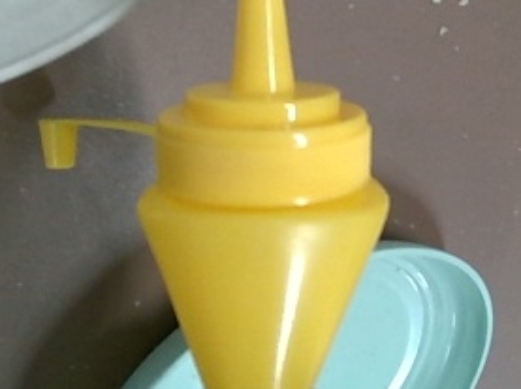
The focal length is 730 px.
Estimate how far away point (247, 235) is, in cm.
11.3
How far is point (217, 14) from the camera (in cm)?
21.2
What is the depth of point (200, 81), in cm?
22.0
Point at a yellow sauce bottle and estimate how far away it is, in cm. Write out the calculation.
Pixel: (264, 213)
Edges: (167, 290), (377, 239)
Size in pixels = √((377 - 167)² + (290 - 239)²) = 216 px
Real size ≈ 3.6 cm
Distance = focal length · real size / size in pixels = 730 · 3.6 / 216 = 12.2 cm
